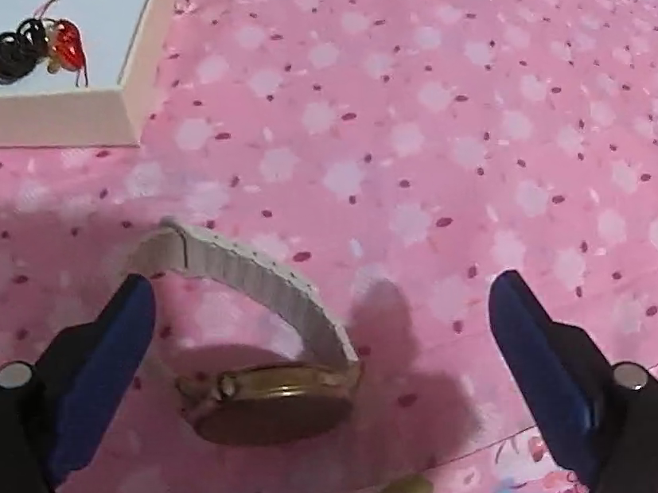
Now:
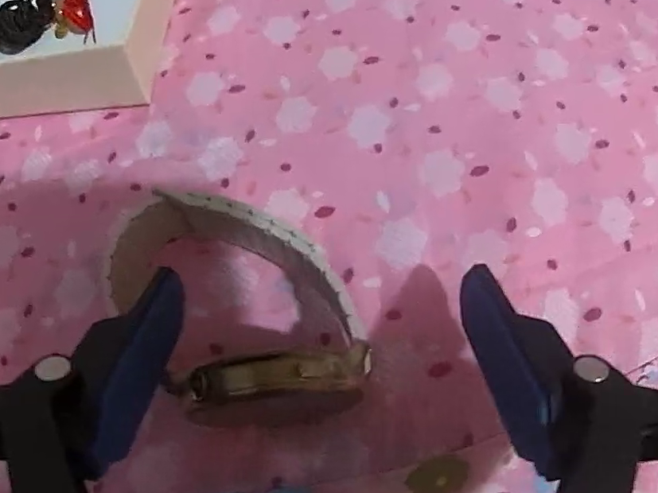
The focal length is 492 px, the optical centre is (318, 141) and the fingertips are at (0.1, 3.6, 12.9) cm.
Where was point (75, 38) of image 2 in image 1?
[67, 75]
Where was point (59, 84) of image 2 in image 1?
[53, 121]
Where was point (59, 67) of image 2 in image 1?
[54, 105]
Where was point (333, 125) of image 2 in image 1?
[312, 176]
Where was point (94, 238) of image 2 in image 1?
[86, 270]
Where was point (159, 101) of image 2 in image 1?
[149, 143]
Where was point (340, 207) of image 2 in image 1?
[315, 252]
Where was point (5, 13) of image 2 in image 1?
[1, 44]
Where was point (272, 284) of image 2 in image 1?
[253, 319]
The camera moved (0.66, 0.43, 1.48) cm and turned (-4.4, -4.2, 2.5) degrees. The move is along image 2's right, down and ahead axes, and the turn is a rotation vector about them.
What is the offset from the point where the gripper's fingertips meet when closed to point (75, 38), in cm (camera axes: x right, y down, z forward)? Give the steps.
Same point in image 1: (67, 75)
Lens distortion: significant, but it mostly cancels in the depth
With the camera's turn undone = (67, 75) rotated by (4.4, 4.2, -2.5) degrees = (105, 49)
Parallax in x = 105 − 75 = 30 px
Pixels from centre = 105 − 318 = -213 px
Depth = (focal length × move right − pixels from centre × move ahead) / parallax = (492 × 0.66 − (-213) × 1.48) / 30 = (324.72 − (-315.24)) / 30 = 639.96 / 30 = 21.3 cm
Right of the camera ≈ -11.7 cm
Down from the camera ≈ -5.0 cm
From the fingertips = (right, down, depth) − fingertips = (-11.7, -5.0, 21.3) − (0.1, 3.6, 12.9) = (-11.8, -8.6, 8.4) cm
Between the fingers? no
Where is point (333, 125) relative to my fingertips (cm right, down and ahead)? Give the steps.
Same point in image 1: (312, 176)
Lens distortion: small
With the camera's turn undone = (312, 176) rotated by (4.4, 4.2, -2.5) degrees = (349, 138)
Parallax in x = 349 − 333 = 16 px
Pixels from centre = 349 − 318 = 31 px
Depth = (focal length × move right − pixels from centre × move ahead) / parallax = (492 × 0.66 − 31 × 1.48) / 16 = (324.72 − 45.88) / 16 = 278.84 / 16 = 17.4 cm
Right of the camera = (x − centre x) × depth / focal length = (333 − 318) × 17.4 / 492 = 0.5 cm
Down from the camera = (y − centre y) × depth / focal length = (125 − 141) × 17.4 / 492 = -0.6 cm
From the fingertips = (right, down, depth) − fingertips = (0.5, -0.6, 17.4) − (0.1, 3.6, 12.9) = (0.4, -4.2, 4.5) cm
Between the fingers? no
